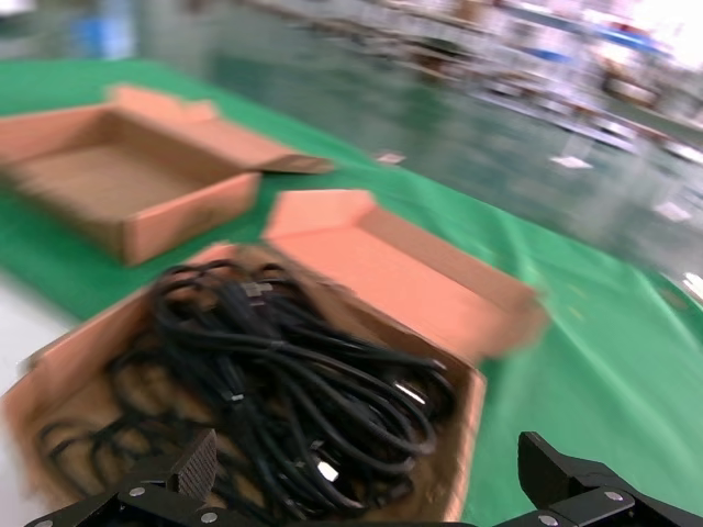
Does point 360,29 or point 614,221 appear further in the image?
point 360,29

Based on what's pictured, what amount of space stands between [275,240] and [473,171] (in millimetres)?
2767

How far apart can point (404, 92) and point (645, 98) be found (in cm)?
218.6

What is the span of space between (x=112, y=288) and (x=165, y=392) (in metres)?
0.126

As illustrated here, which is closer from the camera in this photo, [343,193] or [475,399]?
[475,399]

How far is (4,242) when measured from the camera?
0.384 m

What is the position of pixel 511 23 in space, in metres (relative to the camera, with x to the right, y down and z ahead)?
(1.621, -2.495, 4.386)

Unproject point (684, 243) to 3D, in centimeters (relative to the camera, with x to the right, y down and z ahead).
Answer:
(209.4, -14.3, 269.0)

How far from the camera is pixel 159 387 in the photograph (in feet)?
1.000

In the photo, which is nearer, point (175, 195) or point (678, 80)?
point (175, 195)

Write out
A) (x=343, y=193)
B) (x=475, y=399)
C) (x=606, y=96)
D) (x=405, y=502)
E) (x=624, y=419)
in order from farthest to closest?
(x=606, y=96) → (x=343, y=193) → (x=624, y=419) → (x=475, y=399) → (x=405, y=502)

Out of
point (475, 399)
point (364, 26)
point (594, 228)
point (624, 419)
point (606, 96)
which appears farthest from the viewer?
point (364, 26)

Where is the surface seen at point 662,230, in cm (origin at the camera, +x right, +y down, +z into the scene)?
(203.0, -23.5, 279.5)

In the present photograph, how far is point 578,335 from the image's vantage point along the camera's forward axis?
18.49 inches

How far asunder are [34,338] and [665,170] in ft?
15.417

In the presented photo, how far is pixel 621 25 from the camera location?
155.12 inches

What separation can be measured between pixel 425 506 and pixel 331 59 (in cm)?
510.3

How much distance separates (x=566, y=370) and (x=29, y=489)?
16.84 inches

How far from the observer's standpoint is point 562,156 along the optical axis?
142.58 inches

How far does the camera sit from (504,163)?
3.238 meters

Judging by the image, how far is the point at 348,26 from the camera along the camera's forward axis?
5214 millimetres

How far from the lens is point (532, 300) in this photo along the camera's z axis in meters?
0.471

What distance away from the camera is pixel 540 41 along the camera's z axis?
430.7 cm
